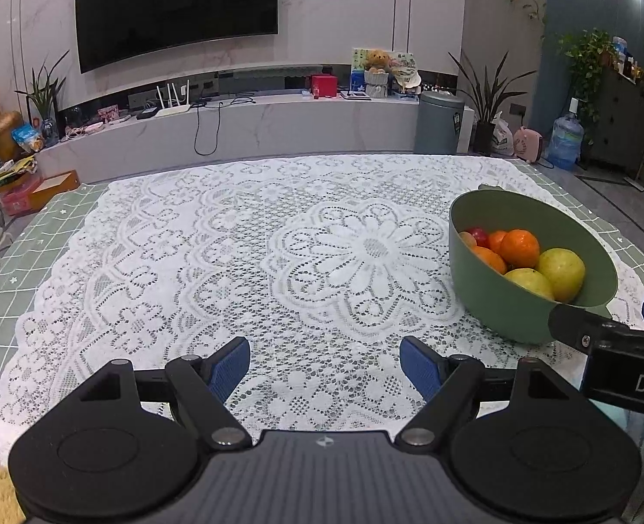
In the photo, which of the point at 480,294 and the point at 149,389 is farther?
the point at 480,294

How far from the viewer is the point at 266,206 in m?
0.463

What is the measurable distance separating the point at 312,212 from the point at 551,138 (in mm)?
2507

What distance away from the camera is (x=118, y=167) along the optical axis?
1.584 m

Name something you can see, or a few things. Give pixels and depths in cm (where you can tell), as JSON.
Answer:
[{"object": "green checked cloth", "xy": [2, 288]}, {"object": "bowl", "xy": [487, 297], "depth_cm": 24.7}]

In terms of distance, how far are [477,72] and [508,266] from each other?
2.162 meters

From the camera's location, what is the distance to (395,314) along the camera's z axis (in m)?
0.302

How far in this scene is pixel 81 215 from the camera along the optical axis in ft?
1.518

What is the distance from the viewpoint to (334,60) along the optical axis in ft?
5.502

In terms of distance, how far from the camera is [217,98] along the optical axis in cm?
168.1

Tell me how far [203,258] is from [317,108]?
1.503 m

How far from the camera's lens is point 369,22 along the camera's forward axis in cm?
153.7

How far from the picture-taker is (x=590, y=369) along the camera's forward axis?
0.084m

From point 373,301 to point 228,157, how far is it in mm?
1623

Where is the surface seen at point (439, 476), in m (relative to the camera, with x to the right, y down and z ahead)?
(0.022, 0.039, 0.047)

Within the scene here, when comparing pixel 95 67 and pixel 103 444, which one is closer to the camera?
pixel 103 444

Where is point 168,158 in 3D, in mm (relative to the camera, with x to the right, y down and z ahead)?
(-874, -588, 1628)

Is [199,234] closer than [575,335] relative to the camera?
No
